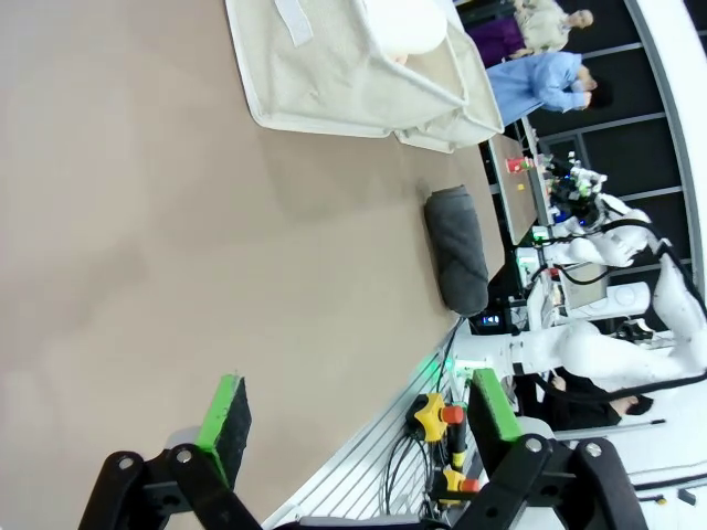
What's the depth to the spot at pixel column 267, row 336? Answer in a sentence.
Answer:
The spot at pixel column 267, row 336 sits about 32 centimetres away.
The spot at pixel column 443, row 223 to the spot at pixel column 267, row 336, how far? Answer in a sentence.
Answer:
They're about 38 centimetres apart.
Which is nearer to us in this shot, the spot at pixel column 361, row 145 or the spot at pixel column 482, row 419? Reply in plain English.
Answer:
The spot at pixel column 482, row 419, by the look of it.
Can you tell how far the spot at pixel column 170, row 31 is from the camera? Tell me briefly.
Answer:
Looks like 27 centimetres.
Checking: how far is the spot at pixel column 443, row 223 from my camera right now? Answer in a sentence.
Answer:
The depth is 61 centimetres.
How far back from the lens is the spot at pixel column 232, row 367? Answer in a sentence.
Answer:
It's roughly 28 centimetres from the lens.
